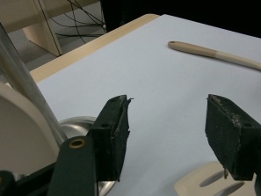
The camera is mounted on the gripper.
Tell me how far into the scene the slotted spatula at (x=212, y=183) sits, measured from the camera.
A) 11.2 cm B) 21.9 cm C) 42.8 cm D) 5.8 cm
B) 21.9 cm

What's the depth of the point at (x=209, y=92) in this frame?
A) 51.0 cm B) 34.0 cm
B) 34.0 cm

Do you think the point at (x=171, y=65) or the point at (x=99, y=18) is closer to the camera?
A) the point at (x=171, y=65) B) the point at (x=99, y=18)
A) the point at (x=171, y=65)

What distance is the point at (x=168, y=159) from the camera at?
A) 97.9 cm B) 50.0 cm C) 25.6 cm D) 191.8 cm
C) 25.6 cm

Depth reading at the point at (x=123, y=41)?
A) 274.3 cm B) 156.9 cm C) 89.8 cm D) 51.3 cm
D) 51.3 cm

